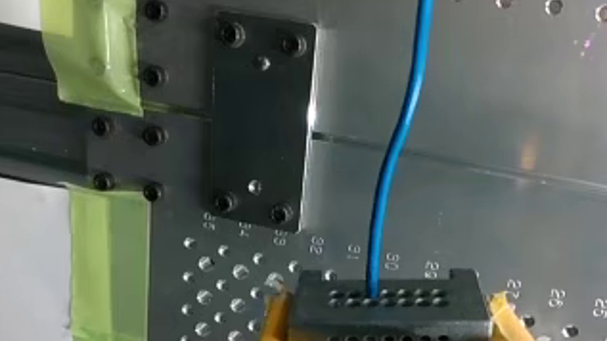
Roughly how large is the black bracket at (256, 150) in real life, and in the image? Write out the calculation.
Real span ~ 9.7 cm
Opposite edges: (252, 222), (265, 18)
Apparent span = sqrt((265 - 252)**2 + (222 - 18)**2) = 204 px
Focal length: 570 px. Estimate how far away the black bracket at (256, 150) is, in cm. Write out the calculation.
Distance from the camera = focal length * real span / apparent span = 570 * 9.7 / 204 = 27.1 cm
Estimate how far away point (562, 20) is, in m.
0.237
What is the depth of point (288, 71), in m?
0.266
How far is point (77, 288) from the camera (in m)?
0.338
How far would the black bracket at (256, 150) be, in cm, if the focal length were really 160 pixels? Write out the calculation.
Distance from the camera = focal length * real span / apparent span = 160 * 9.7 / 204 = 7.6 cm
